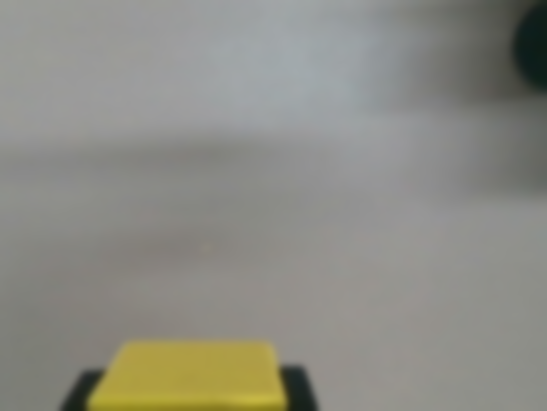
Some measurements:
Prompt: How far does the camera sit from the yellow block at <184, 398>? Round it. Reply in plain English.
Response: Estimated at 13 centimetres.

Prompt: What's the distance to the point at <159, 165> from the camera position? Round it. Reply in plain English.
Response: Somewhere near 55 centimetres.

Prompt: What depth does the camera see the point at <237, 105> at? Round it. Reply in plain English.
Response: I'd estimate 54 centimetres.

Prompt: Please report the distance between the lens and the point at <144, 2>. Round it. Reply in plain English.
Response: Looks like 52 centimetres.

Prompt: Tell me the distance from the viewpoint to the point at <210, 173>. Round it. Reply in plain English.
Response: Approximately 55 centimetres.

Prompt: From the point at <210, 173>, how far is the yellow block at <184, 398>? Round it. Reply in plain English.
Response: That's roughly 44 centimetres.

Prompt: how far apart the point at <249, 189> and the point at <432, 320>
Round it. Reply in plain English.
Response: About 25 centimetres apart.

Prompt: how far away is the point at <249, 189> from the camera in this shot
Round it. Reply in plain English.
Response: 56 centimetres or so.

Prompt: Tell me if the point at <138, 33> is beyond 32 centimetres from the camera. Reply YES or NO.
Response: YES

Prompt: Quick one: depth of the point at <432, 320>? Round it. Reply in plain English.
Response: 60 centimetres or so.

